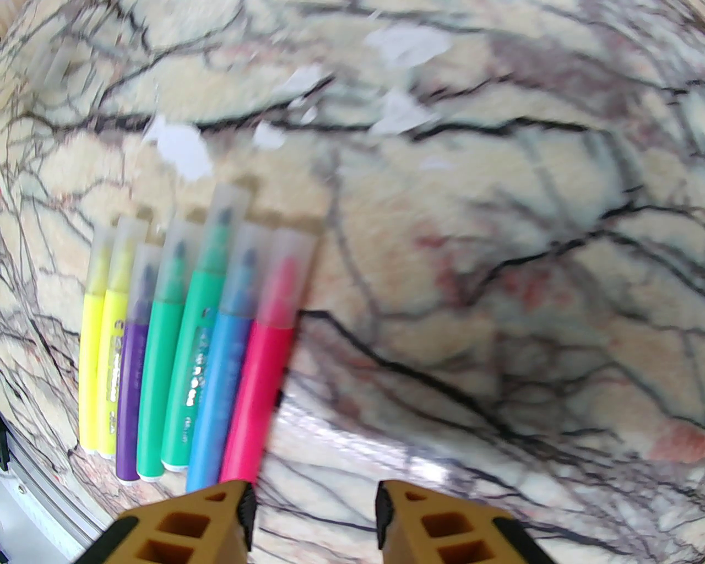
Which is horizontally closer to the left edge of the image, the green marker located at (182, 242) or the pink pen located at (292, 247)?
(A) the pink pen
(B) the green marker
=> B
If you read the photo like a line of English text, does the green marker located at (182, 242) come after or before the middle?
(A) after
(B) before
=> B
